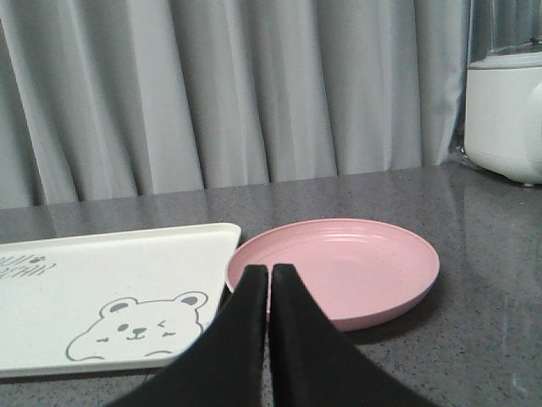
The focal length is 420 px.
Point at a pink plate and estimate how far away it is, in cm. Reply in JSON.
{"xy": [366, 270], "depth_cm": 41.4}
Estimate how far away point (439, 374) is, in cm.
28.4
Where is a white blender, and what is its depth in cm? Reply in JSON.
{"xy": [503, 108], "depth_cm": 59.0}
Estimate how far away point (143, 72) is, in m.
0.750
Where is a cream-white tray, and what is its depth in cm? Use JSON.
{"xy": [112, 301], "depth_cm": 42.1}
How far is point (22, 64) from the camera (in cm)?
75.1
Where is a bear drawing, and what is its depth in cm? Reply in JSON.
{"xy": [132, 330], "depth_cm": 36.9}
